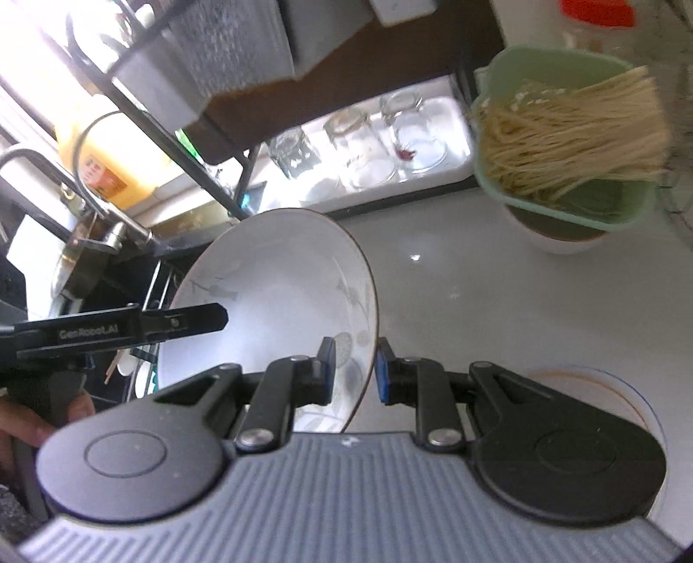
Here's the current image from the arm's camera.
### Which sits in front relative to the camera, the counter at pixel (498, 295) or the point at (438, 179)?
the counter at pixel (498, 295)

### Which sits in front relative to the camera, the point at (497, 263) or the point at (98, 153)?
the point at (497, 263)

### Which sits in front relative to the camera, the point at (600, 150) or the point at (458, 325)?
the point at (600, 150)

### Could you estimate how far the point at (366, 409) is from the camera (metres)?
about 0.254 m

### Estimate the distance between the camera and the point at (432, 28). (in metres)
about 0.211 m

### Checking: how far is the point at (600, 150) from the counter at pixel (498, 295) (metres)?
about 0.151 m

